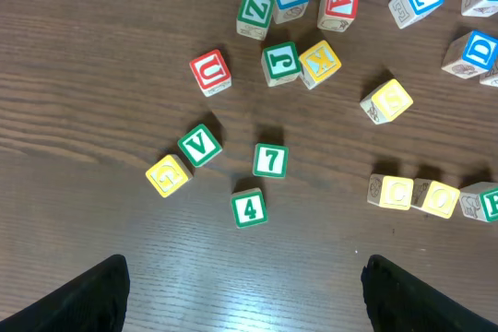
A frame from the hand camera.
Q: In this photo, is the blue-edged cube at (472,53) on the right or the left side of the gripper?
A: right
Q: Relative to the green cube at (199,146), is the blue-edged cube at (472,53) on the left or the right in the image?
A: right
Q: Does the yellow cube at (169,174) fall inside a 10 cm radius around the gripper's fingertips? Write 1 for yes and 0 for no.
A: 0
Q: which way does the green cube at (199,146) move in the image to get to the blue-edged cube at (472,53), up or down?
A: up
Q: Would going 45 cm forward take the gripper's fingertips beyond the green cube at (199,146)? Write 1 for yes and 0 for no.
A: 1
